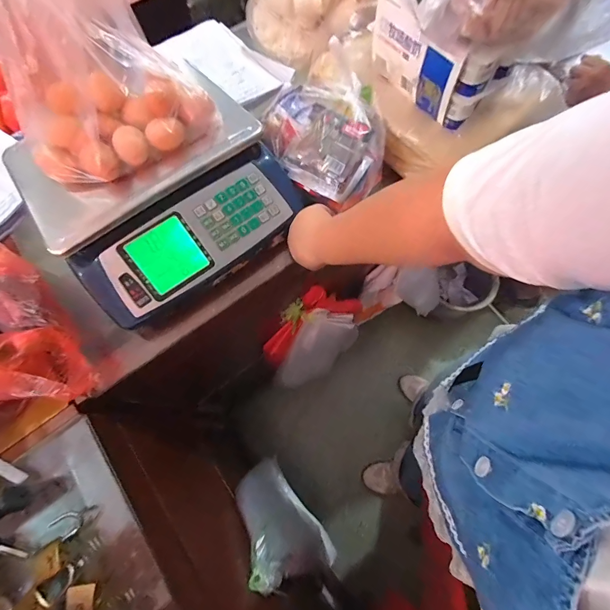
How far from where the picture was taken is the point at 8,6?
0.964 ft

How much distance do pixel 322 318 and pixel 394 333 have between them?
648mm

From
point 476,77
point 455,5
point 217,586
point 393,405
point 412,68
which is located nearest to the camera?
point 455,5

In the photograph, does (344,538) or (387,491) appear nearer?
(387,491)

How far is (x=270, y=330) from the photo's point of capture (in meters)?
1.104

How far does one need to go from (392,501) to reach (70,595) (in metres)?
1.344

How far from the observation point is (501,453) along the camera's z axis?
10.47 inches

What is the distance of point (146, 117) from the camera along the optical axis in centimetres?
44.5

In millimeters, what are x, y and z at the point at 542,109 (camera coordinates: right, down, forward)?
(391, -322, 530)

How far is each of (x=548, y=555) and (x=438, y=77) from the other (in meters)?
0.588

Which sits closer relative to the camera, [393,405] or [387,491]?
[387,491]

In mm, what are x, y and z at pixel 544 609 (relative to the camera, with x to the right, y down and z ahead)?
(136, 173, 182)

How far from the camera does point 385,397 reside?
4.309ft

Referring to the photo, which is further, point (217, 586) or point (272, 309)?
point (272, 309)

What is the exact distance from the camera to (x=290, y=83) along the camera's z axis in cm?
67.4

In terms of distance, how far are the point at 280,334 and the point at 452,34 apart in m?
0.662

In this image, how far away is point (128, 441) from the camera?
0.526 meters

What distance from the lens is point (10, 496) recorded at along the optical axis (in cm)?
41.2

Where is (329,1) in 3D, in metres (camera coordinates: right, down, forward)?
(0.046, -0.572, 0.607)

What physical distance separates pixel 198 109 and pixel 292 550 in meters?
0.870

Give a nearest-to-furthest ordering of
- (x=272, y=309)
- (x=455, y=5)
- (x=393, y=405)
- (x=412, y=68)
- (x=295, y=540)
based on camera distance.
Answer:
(x=455, y=5)
(x=412, y=68)
(x=295, y=540)
(x=272, y=309)
(x=393, y=405)

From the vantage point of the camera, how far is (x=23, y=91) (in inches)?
14.09

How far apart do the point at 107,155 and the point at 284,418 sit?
3.558ft
